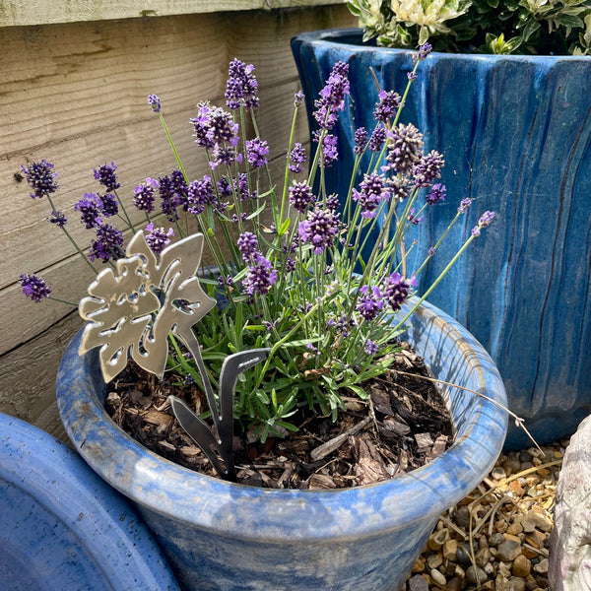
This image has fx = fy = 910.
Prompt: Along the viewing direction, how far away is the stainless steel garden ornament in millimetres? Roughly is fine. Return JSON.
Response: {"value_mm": 617}

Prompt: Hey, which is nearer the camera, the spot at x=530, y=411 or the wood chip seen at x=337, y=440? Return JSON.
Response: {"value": "wood chip seen at x=337, y=440"}

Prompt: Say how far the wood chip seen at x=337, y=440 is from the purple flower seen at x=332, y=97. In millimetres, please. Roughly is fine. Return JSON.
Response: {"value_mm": 269}

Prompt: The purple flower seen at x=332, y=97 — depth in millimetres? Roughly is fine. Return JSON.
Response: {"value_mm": 690}

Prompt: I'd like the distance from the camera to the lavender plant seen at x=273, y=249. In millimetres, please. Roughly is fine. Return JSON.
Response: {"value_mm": 754}

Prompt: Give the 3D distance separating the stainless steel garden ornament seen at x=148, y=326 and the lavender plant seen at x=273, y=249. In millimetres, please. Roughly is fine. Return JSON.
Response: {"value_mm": 170}

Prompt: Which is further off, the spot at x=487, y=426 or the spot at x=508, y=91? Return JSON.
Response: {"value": "spot at x=508, y=91"}

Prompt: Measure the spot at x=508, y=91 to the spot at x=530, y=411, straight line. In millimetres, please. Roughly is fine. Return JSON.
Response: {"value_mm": 346}

